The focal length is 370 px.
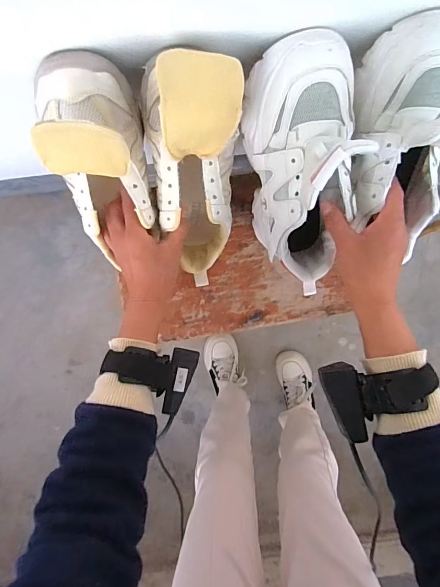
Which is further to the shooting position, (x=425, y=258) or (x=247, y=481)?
(x=425, y=258)

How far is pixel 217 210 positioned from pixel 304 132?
11.7 cm

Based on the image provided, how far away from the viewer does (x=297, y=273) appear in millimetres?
403

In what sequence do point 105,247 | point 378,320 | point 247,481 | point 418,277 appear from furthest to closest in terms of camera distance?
point 418,277, point 247,481, point 105,247, point 378,320

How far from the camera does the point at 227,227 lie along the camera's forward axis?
0.429m

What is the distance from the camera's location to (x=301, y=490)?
23.47 inches

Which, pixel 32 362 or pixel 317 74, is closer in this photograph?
pixel 317 74

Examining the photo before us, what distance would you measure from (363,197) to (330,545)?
47.7cm

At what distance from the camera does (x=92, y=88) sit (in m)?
0.301

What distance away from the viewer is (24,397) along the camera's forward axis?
3.555 feet

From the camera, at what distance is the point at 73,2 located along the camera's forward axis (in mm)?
872

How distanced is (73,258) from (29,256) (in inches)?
4.26

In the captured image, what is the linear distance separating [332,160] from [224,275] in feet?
0.891

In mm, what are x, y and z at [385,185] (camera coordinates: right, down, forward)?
(155, -101, 332)

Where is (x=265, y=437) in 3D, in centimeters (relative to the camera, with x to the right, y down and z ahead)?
(13.5, 42.1, 107.5)

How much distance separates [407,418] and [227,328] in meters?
0.272

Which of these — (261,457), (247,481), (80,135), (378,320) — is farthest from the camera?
(261,457)

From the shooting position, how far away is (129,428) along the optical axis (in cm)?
35.5

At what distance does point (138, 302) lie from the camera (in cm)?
39.3

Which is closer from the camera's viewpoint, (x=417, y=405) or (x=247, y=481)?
(x=417, y=405)

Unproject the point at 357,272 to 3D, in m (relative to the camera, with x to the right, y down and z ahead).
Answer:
(0.129, -0.020, 0.335)

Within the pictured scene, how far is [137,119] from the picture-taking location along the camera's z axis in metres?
0.351

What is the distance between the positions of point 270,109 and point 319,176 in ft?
0.331
